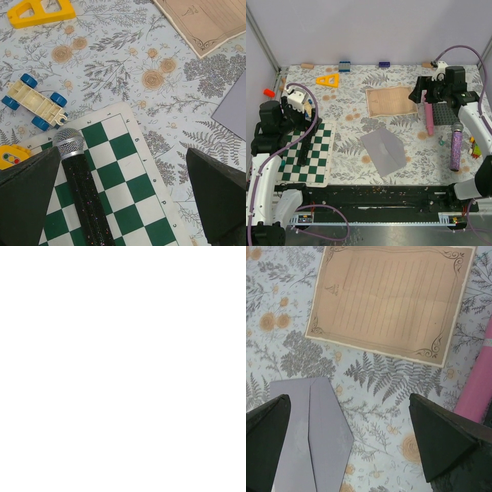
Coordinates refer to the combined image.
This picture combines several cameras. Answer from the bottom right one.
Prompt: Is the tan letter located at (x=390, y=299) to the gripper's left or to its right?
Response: right

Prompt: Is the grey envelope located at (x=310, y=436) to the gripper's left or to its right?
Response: left

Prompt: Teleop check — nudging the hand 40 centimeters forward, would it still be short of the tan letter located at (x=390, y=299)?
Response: nope

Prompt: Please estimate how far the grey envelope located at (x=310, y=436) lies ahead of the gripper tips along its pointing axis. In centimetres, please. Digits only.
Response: 8.5

